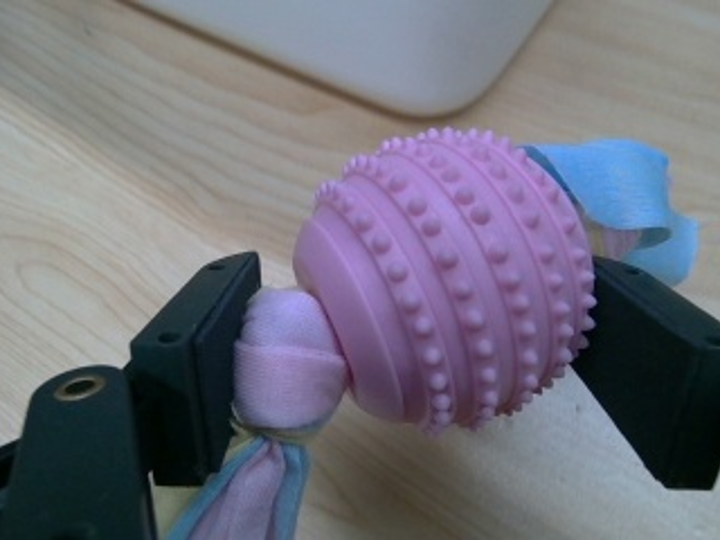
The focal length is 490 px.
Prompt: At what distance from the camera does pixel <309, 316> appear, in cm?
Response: 8.1 cm

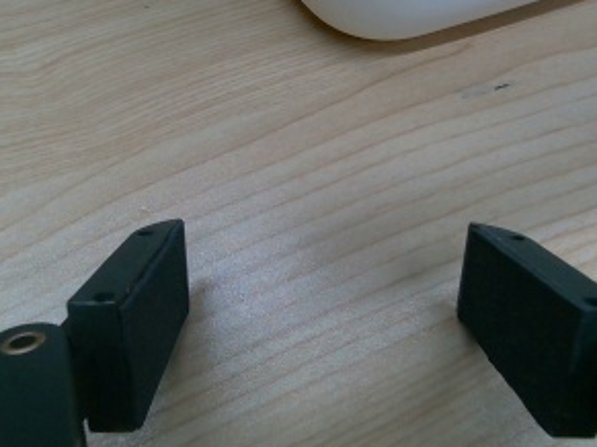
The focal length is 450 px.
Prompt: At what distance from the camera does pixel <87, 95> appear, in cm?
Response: 13.8 cm

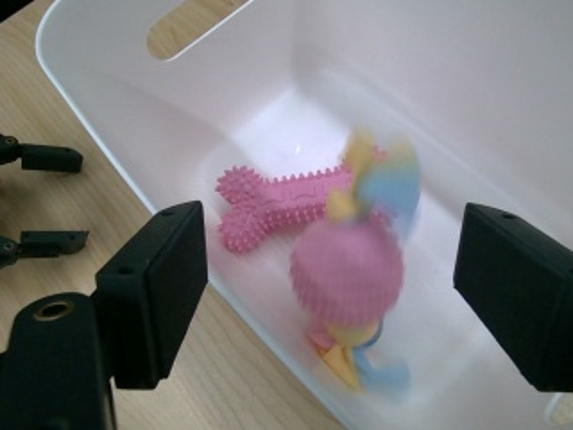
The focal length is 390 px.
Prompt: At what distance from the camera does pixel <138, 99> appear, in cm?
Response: 23.3 cm

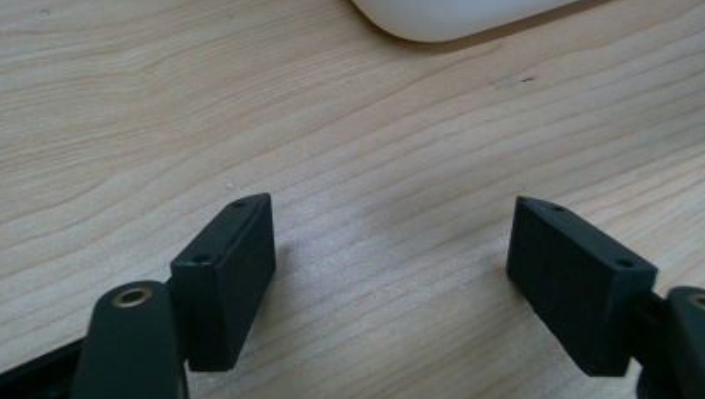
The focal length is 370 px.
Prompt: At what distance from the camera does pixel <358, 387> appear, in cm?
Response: 9.2 cm

